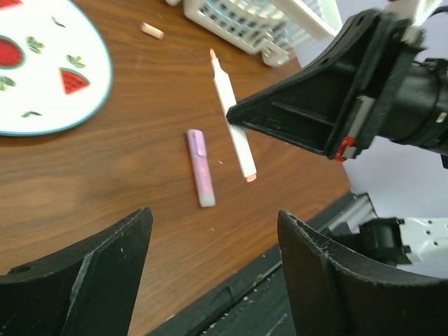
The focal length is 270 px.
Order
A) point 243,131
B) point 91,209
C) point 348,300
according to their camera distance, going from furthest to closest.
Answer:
point 91,209 > point 243,131 > point 348,300

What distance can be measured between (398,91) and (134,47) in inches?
14.13

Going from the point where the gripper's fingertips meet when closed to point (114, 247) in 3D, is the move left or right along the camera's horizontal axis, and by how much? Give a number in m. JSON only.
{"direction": "left", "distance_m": 0.033}

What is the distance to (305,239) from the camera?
99mm

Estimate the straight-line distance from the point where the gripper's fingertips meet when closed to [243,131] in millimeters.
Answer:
101

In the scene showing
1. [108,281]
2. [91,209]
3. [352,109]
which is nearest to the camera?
[108,281]

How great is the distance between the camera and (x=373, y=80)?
18.4 cm

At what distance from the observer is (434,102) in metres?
0.186

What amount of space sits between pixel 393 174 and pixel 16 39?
0.810m

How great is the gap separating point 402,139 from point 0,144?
1.163 feet

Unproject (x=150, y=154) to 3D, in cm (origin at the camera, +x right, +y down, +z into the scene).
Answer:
(-10.3, -2.1, 36.3)

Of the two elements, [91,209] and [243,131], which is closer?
[243,131]

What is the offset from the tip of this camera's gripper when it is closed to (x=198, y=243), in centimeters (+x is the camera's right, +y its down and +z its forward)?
(-3.2, 7.4, 22.1)

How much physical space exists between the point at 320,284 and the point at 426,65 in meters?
0.195

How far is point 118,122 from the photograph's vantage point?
0.346 meters

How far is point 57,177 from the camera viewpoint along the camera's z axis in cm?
28.1

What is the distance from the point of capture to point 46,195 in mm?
270

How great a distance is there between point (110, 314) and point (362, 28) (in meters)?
0.206

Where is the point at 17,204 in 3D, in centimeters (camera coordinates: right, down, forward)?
(-19.7, 3.2, 25.3)

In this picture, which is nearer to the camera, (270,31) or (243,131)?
(243,131)

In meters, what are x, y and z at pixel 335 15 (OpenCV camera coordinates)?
(0.235, -0.339, 0.592)

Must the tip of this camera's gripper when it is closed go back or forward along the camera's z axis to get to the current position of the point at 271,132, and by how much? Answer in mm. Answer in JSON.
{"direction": "forward", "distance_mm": 65}

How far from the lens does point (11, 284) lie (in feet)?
0.170

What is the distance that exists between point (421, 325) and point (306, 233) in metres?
0.062

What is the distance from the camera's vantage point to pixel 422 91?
18.6cm

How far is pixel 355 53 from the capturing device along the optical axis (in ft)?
0.590

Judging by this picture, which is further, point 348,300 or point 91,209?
point 91,209
